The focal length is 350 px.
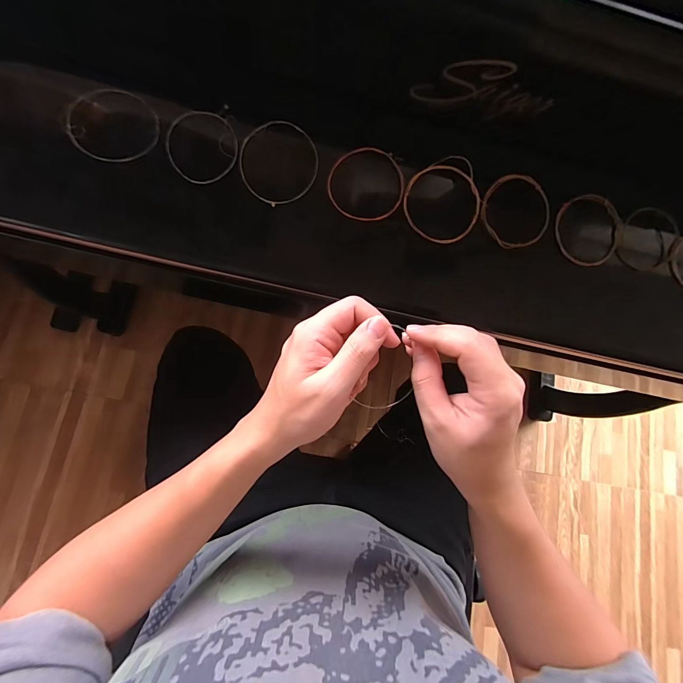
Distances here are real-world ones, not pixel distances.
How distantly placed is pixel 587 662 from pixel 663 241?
1.322 feet

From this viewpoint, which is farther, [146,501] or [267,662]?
[146,501]

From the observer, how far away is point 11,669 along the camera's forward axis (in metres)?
0.205

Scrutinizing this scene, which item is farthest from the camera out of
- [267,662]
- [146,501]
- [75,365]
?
[75,365]

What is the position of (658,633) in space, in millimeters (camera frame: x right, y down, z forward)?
(987, 909, 1077)

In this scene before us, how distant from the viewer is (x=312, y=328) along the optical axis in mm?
230

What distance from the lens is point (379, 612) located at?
27.8cm

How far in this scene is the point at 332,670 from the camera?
0.710 ft

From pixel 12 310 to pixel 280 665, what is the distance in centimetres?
129.3

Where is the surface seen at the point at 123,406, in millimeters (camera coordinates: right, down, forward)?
(-654, 195, 1039)

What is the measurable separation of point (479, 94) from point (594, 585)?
140.7cm

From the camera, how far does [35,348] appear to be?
3.387 ft

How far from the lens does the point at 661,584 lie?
1.100 meters

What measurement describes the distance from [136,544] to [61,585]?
0.053 m

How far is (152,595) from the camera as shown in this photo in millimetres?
268

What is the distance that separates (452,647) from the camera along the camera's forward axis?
0.240 meters

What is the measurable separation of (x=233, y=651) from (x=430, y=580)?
0.220m

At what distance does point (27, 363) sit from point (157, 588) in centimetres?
109.2

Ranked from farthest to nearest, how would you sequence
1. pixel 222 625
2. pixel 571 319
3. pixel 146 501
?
pixel 571 319 > pixel 146 501 > pixel 222 625

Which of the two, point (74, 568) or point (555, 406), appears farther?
point (555, 406)

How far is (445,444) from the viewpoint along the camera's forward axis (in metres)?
0.228

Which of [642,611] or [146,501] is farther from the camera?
[642,611]

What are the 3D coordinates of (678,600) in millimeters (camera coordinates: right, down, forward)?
(1062, 816, 1092)
